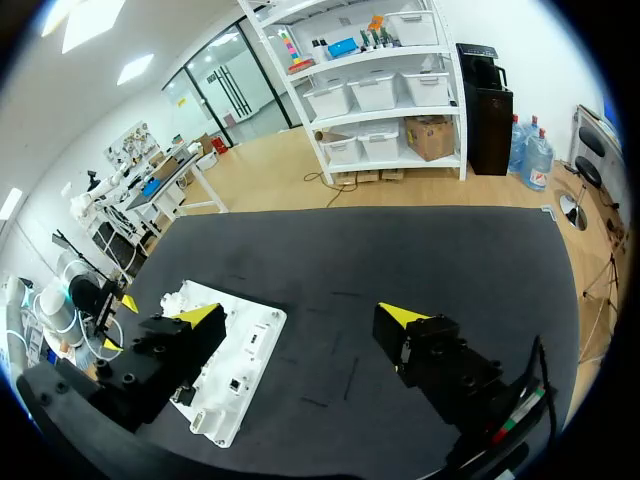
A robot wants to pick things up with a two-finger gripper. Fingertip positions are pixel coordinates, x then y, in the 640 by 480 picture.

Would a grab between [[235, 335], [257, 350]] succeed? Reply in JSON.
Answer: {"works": false, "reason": "finger_hits_object"}

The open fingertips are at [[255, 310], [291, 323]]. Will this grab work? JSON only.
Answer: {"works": false, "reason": "misses"}

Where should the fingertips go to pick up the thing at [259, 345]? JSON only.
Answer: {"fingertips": [[245, 331], [281, 346]]}

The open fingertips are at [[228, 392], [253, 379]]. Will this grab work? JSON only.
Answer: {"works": true}

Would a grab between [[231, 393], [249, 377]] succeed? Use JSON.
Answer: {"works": true}

